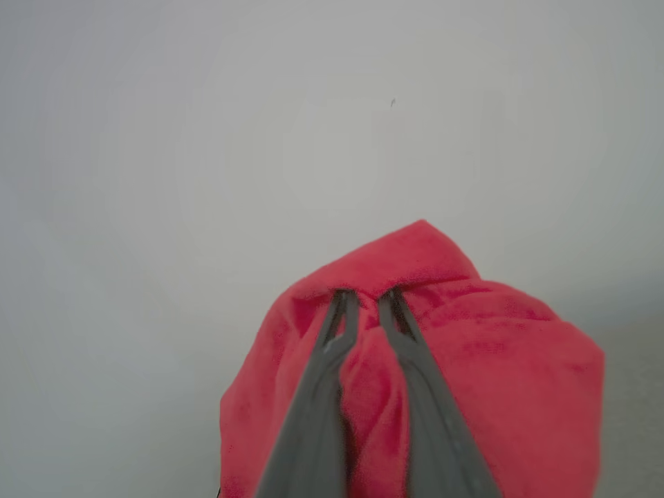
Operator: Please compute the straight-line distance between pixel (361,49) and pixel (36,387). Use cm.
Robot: Roughly 62.8 centimetres in a straight line.
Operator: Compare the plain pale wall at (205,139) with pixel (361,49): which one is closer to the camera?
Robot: Pixel (361,49) is closer.
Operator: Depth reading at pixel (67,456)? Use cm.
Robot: Estimated at 53.2 centimetres.
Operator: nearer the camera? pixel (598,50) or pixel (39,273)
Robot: The nearer one is pixel (598,50).
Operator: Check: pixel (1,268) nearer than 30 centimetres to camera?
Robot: no
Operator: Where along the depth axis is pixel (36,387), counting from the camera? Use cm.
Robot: 50.9 centimetres, roughly.
